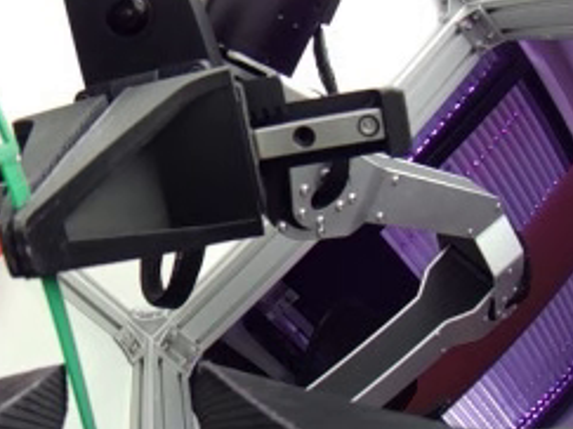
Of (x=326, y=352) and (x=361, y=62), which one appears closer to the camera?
(x=361, y=62)

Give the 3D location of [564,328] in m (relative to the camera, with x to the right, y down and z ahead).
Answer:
(2.035, 0.754, 3.393)

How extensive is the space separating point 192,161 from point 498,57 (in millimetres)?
2975

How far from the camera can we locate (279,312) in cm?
204.8

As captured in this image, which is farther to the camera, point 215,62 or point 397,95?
point 215,62

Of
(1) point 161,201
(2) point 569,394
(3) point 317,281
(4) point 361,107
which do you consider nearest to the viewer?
(1) point 161,201

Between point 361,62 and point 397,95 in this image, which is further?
point 361,62

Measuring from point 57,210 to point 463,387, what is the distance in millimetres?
2393

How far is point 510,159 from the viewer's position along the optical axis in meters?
2.85

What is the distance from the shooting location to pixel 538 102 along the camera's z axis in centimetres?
279.6

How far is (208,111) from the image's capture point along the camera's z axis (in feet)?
0.47

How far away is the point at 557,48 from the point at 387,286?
164.7cm

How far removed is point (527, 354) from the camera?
10.977 ft

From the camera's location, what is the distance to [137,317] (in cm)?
77.1

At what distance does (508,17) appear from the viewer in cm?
71.2

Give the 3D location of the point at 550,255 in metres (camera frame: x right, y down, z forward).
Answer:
(1.302, 0.180, 2.371)

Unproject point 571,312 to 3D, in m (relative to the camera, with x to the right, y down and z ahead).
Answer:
(2.073, 0.639, 3.375)

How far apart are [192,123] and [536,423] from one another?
423.6 centimetres

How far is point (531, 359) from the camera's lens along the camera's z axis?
3370 millimetres

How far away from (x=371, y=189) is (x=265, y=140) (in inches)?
6.33

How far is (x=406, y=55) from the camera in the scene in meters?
0.81

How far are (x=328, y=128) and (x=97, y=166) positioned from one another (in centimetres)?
7.9

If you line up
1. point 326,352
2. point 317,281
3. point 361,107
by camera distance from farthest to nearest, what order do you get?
1. point 317,281
2. point 326,352
3. point 361,107
